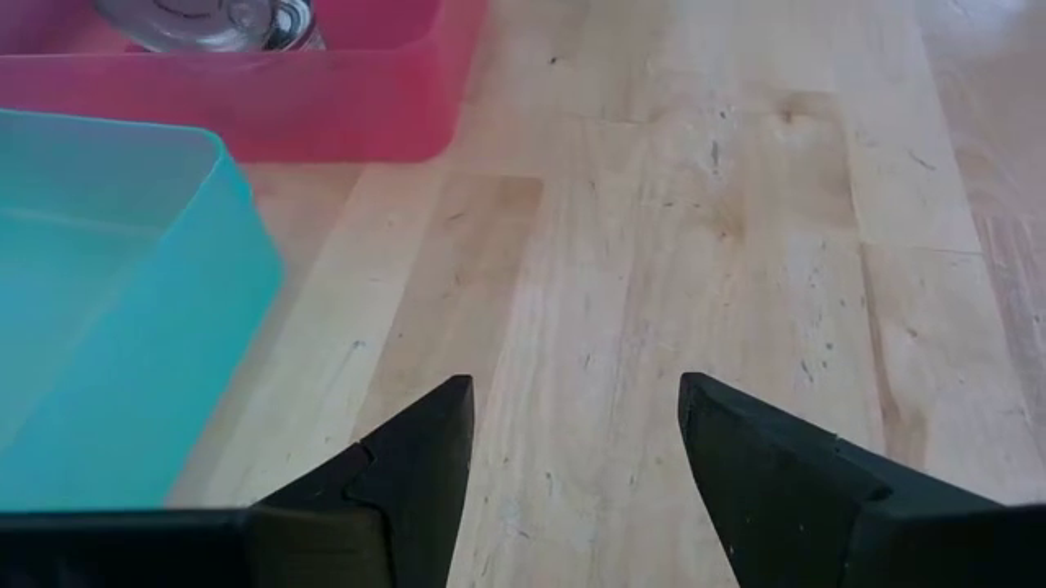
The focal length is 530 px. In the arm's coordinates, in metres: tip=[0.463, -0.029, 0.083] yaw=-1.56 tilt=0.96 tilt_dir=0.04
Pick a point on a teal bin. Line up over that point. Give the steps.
Teal bin: pixel (147, 187)
Going straight down, the gripper lands at: (569, 496)
Offset right in the picture ≈ -0.178 m
Offset up in the picture ≈ 0.124 m
Picture right, in the arm's axes = (cos(yaw), sin(yaw)) = (cos(-1.56), sin(-1.56)) = (0.011, -1.000)
Picture up, in the arm's axes = (-sin(yaw), cos(yaw)) = (1.000, 0.011)
Move = offset right × picture right + offset up × picture up = -0.178 × (0.011, -1.000) + 0.124 × (1.000, 0.011) = (0.122, 0.179) m
Target = tip + move = (0.463, -0.029) + (0.122, 0.179) = (0.585, 0.150) m
Length of the move = √(0.122² + 0.179²) = 0.217 m
Lined up already (within 0.02 m)? 0.217 ≥ 0.02, so no
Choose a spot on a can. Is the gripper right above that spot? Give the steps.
Can: pixel (296, 31)
Going straight down, the gripper lands at: (569, 496)
Offset right in the picture ≈ -0.134 m
Offset up in the picture ≈ 0.227 m
Picture right, in the arm's axes = (cos(yaw), sin(yaw)) = (cos(-1.56), sin(-1.56)) = (0.011, -1.000)
Picture up, in the arm's axes = (-sin(yaw), cos(yaw)) = (1.000, 0.011)
Move = offset right × picture right + offset up × picture up = -0.134 × (0.011, -1.000) + 0.227 × (1.000, 0.011) = (0.226, 0.136) m
Target = tip + move = (0.463, -0.029) + (0.226, 0.136) = (0.689, 0.107) m
Length of the move = √(0.226² + 0.136²) = 0.264 m
Lined up (within 0.02 m)? 0.264 ≥ 0.02, so no
